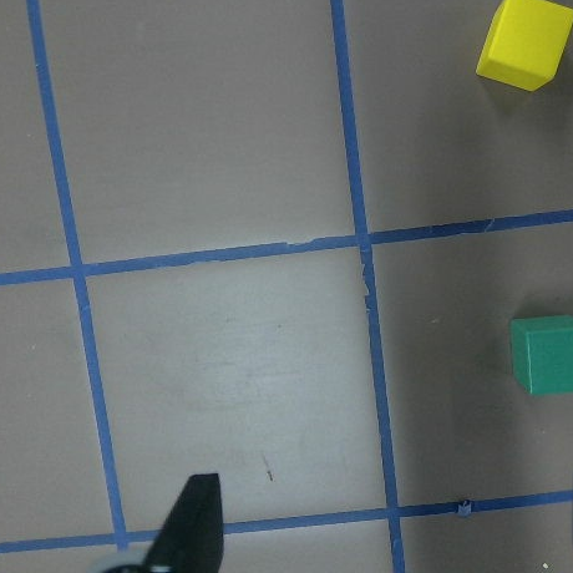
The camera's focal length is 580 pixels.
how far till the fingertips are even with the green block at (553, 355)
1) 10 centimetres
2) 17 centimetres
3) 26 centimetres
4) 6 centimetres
3) 26 centimetres
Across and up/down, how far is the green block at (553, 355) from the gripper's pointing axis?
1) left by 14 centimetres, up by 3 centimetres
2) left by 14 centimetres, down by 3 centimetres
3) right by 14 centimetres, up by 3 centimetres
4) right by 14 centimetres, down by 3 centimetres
4) right by 14 centimetres, down by 3 centimetres
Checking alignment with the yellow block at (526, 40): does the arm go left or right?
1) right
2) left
1) right
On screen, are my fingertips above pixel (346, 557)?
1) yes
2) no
1) yes
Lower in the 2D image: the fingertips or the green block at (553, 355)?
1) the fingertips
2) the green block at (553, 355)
1) the fingertips
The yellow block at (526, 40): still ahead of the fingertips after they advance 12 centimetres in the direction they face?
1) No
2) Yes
2) Yes
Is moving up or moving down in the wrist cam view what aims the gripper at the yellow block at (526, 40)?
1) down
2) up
2) up
